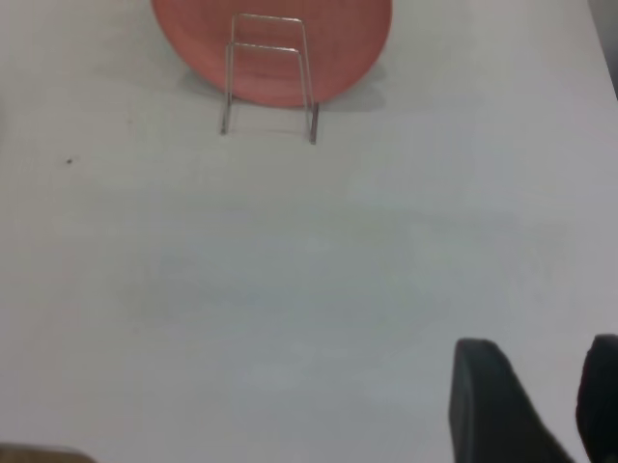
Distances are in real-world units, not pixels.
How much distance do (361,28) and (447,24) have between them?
0.505 feet

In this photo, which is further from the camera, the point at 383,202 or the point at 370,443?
the point at 383,202

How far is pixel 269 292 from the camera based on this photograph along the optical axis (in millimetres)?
469

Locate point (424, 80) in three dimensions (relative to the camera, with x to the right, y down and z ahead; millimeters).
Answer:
(122, -158, 598)

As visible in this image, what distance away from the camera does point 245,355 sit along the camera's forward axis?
0.441 meters

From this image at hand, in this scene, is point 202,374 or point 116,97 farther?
point 116,97

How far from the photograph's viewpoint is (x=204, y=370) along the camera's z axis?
43.4 centimetres

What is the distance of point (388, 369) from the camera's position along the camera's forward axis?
43.9cm

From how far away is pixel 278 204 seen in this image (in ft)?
1.686

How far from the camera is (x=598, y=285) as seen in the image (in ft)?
1.579

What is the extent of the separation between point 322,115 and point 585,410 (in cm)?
47.2

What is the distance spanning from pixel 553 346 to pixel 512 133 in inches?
8.43

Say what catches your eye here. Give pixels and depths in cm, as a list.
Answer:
- rack (263, 46): 55.2 cm

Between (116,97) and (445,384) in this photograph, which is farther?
(116,97)

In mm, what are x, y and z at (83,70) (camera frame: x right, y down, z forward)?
(-219, -165, 590)

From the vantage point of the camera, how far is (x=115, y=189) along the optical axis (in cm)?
51.7

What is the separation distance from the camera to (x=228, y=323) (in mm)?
454

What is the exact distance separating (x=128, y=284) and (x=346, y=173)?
0.212 m
